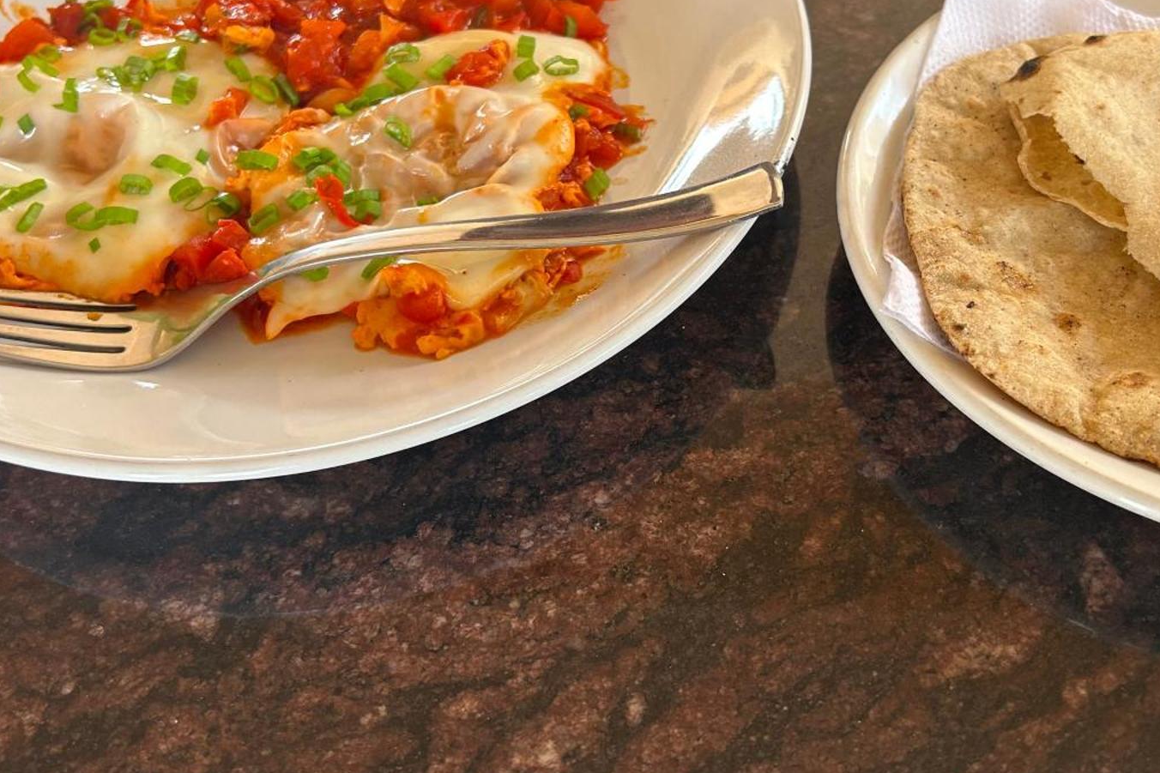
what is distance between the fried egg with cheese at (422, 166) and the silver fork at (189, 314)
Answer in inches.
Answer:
2.6 inches
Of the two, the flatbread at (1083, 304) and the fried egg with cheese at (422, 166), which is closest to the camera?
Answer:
the flatbread
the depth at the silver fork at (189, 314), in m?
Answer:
0.330 meters
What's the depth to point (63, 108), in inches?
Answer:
14.7 inches
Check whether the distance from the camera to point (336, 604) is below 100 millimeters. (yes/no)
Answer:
no
